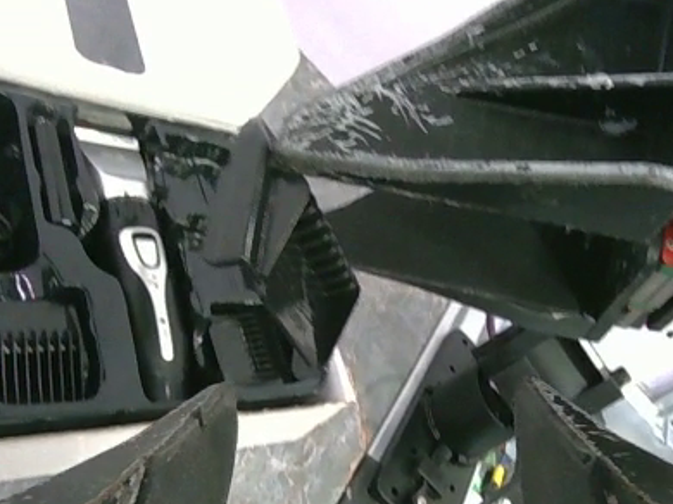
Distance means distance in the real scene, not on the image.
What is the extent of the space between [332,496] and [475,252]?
28.5 centimetres

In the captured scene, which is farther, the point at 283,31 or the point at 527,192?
the point at 283,31

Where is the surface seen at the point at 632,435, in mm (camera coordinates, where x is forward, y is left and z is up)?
(676, -311, -193)

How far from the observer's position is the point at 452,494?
470 mm

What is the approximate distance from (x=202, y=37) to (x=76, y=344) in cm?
26.5

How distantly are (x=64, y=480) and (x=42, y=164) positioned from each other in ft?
1.01

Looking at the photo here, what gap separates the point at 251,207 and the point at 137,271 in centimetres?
24.2

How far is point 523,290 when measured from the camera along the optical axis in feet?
0.58

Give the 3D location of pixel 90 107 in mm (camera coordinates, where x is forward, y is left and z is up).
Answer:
(412, 143, 83)

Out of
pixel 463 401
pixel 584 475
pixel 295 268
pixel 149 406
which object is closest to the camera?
pixel 584 475

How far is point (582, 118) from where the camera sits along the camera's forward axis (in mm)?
135

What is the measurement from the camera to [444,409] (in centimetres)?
48.2

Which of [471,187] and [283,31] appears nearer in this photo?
[471,187]

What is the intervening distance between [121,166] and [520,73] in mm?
312

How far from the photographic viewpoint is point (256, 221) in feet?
0.45

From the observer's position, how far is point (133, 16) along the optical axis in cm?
46.6

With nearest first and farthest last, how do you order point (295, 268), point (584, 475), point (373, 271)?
point (584, 475)
point (295, 268)
point (373, 271)

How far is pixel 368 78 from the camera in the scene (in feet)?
0.47

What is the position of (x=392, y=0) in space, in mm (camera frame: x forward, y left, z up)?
(679, -56, 243)

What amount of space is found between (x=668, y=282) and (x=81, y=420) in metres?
0.25

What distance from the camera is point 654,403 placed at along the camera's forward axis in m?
0.74

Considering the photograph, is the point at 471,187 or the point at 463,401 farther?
the point at 463,401

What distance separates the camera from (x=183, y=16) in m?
0.50
